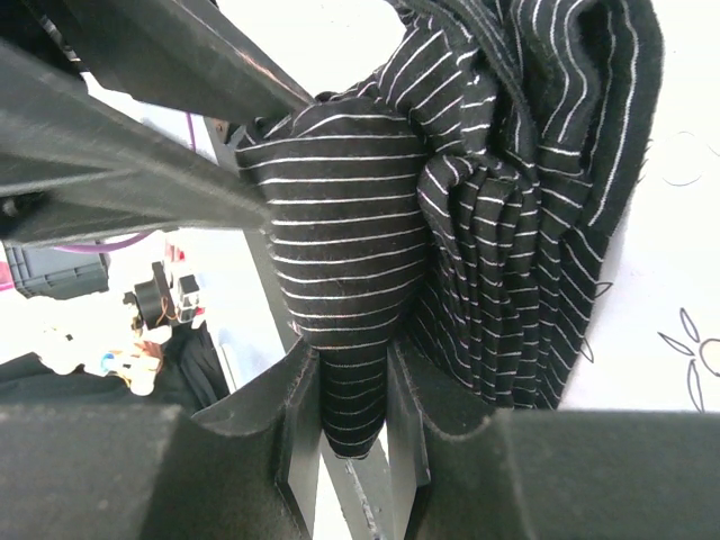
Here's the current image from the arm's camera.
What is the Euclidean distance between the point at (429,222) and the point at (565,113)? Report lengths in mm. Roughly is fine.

Straight line: 39 mm.

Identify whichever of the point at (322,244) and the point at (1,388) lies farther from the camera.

The point at (1,388) is more distant.

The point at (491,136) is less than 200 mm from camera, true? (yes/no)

yes

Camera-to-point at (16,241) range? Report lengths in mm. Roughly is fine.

It's about 122 mm away.

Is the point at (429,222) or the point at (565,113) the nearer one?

It's the point at (565,113).

